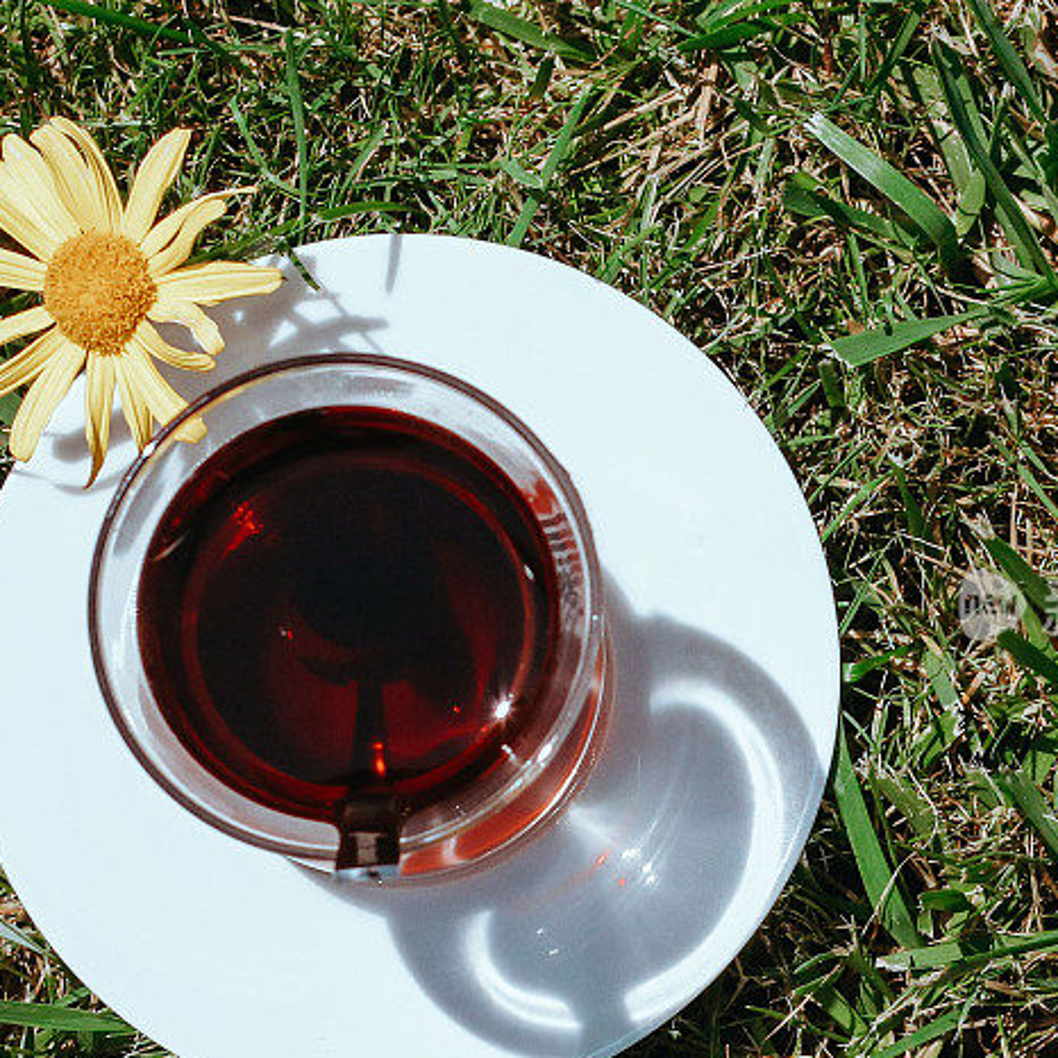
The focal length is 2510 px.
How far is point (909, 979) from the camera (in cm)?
45.1
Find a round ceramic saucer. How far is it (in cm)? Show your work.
Pixel: (534, 904)
Edge pixels: (105, 1000), (773, 448)
Size in pixels = √((773 − 105)² + (1000 − 448)²) = 867 px
Physical size ≈ 13.8 cm
Distance = focal length × physical size / size in pixels = 2510 × 13.8 / 867 = 40.0 cm
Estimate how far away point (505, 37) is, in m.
0.466
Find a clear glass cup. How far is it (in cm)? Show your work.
Pixel: (366, 823)
Edge pixels: (175, 418), (543, 823)
Size in pixels = √((543 − 175)² + (823 − 418)²) = 547 px
Physical size ≈ 8.4 cm
Distance = focal length × physical size / size in pixels = 2510 × 8.4 / 547 = 38.5 cm
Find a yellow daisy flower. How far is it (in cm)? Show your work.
Pixel: (94, 282)
Edge pixels: (62, 119), (98, 468)
Size in pixels = √((98 − 62)² + (468 − 119)²) = 351 px
Physical size ≈ 5.7 cm
Distance = focal length × physical size / size in pixels = 2510 × 5.7 / 351 = 40.8 cm
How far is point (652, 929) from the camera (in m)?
0.401
